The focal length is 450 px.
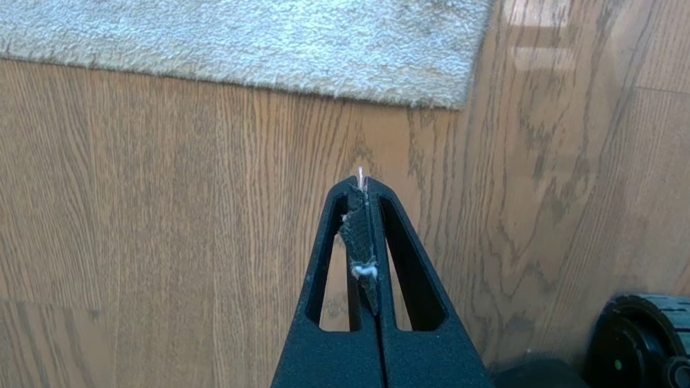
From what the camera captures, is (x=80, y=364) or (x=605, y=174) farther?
(x=80, y=364)

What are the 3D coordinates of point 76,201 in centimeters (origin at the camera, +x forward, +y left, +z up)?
(46.5, 28.6, -0.8)

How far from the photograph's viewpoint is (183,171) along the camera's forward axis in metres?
0.453

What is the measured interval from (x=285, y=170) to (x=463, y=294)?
0.808ft

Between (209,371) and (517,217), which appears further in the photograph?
(209,371)

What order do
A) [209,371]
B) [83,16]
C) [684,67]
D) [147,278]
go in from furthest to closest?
[209,371] > [147,278] > [684,67] > [83,16]

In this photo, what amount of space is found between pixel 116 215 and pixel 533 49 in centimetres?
44.5

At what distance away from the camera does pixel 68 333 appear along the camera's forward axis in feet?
1.736

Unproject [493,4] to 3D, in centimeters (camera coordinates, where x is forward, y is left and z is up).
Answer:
(40.5, -12.8, 16.4)

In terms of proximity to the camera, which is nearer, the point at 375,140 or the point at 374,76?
the point at 374,76

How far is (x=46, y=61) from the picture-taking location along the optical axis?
40.7 centimetres

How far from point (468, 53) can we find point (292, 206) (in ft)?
0.726

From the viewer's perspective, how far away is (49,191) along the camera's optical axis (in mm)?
461

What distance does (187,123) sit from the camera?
17.15 inches

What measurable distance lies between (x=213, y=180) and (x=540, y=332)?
414 mm

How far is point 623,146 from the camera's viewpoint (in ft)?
1.492

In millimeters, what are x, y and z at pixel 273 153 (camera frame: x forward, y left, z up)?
(449, 71, 40)

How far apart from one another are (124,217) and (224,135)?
0.486 ft

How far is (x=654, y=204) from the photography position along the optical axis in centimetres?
47.8

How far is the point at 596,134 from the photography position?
44.9 cm

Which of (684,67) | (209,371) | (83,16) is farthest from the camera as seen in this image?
(209,371)

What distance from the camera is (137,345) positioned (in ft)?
1.757

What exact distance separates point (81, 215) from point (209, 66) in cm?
22.3
